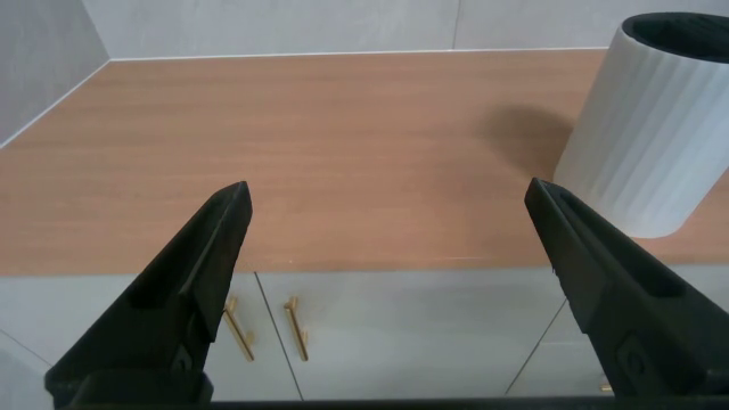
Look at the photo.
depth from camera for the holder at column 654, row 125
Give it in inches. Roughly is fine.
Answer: Around 14in.
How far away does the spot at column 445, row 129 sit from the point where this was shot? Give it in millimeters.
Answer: Around 602mm.
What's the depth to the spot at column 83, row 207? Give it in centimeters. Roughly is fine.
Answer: Around 47cm.
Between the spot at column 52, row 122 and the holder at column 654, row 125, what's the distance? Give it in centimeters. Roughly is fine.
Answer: Around 87cm.
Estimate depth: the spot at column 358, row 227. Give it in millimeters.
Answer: Around 443mm.
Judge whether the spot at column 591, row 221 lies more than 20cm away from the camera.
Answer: Nope.
